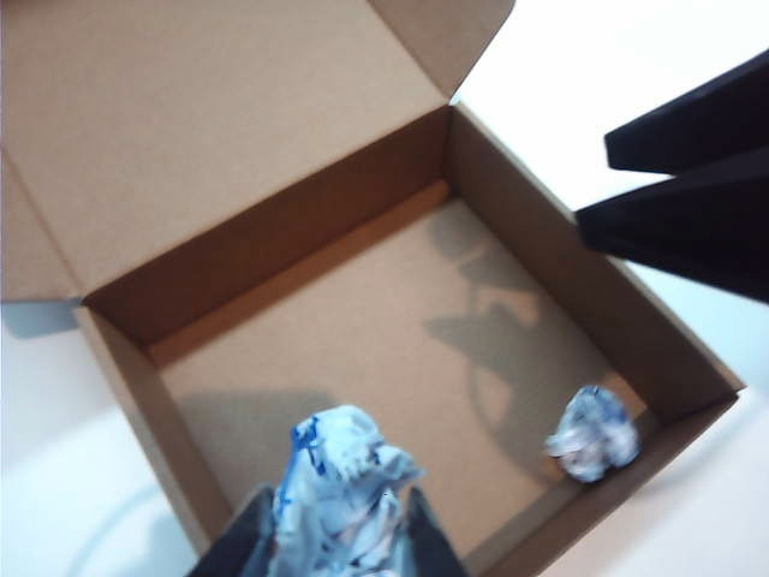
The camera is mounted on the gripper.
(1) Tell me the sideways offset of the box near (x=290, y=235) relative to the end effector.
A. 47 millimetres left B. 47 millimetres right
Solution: A
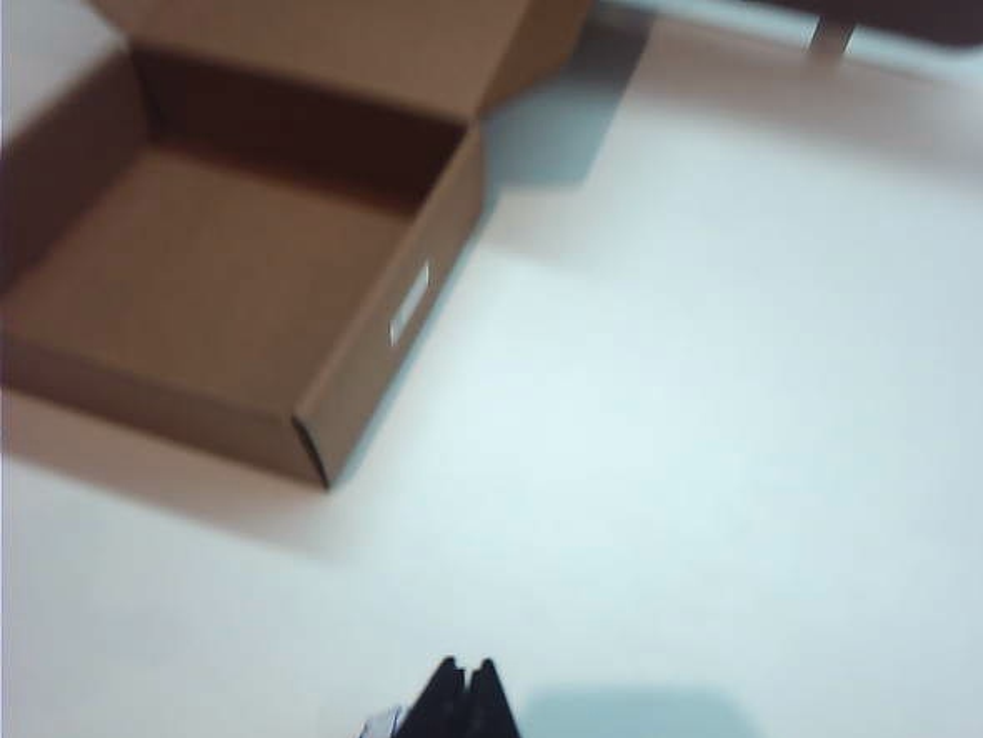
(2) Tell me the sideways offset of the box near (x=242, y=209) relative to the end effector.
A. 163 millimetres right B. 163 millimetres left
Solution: B
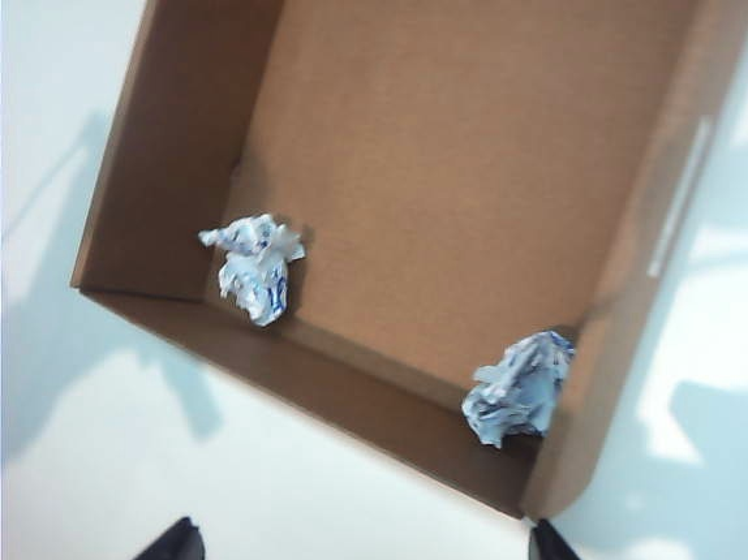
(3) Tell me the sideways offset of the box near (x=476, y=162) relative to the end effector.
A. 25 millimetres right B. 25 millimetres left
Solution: A
